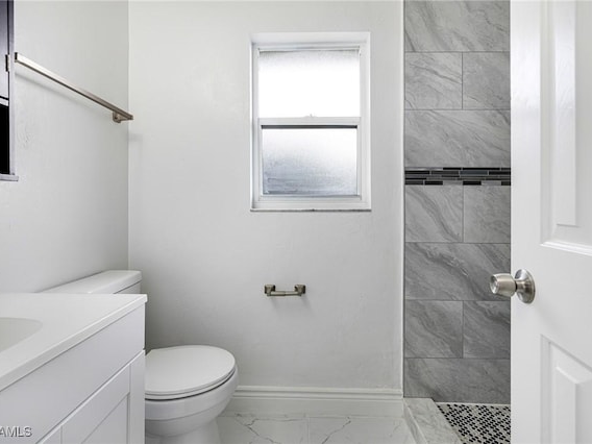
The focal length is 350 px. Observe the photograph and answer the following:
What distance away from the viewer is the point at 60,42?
1.37 m

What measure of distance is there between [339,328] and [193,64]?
62.3 inches

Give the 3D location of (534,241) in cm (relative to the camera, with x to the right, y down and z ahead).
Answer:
(44, 4, 66)

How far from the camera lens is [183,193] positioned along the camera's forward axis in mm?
1867

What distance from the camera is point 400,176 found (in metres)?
1.83

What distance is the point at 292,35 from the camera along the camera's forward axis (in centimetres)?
188

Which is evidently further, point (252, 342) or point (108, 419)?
point (252, 342)

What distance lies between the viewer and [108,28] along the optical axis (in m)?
1.69

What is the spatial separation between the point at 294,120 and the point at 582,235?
159 centimetres

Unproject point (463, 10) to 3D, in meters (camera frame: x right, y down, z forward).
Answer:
(0.84, -1.06, 1.79)

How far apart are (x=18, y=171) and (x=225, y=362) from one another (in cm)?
102

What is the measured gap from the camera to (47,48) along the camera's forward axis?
131 centimetres

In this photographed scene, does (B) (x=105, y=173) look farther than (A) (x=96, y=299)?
Yes

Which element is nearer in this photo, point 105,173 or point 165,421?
point 165,421

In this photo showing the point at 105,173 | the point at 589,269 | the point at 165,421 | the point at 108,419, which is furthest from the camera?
the point at 105,173

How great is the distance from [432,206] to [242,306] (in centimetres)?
111

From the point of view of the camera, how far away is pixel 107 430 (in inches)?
33.7

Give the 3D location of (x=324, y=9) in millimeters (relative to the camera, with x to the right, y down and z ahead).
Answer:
(148, -1097, 1834)

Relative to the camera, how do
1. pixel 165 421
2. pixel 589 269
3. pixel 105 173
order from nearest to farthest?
pixel 589 269 < pixel 165 421 < pixel 105 173

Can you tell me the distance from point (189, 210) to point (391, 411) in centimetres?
148

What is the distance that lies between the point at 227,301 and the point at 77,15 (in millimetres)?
1450

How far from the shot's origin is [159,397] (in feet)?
4.05

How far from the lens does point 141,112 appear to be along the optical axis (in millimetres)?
1864
